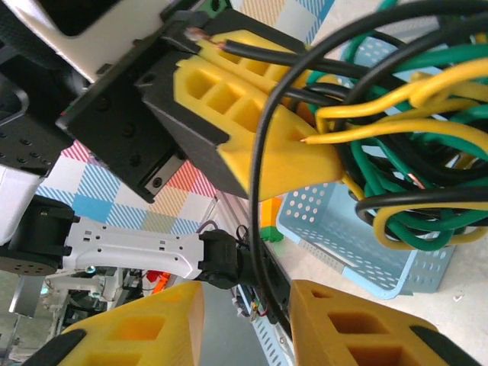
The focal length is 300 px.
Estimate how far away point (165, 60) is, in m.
0.116
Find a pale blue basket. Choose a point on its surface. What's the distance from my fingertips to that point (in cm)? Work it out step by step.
Where the fingertips would meet: at (245, 297), depth ≈ 9.3 cm
Pale blue basket: at (317, 217), depth ≈ 47.9 cm
Ahead = object depth - fingertip depth = 47.9 - 9.3 = 38.6 cm
Right of the fingertips ≈ 12.2 cm
Down from the fingertips ≈ 1.9 cm
Total distance = sqrt(ahead^2 + right^2 + down^2) = sqrt(38.6^2 + 12.2^2 + 1.9^2) = 40.5 cm
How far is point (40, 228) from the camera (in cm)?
38.9
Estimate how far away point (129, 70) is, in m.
0.114
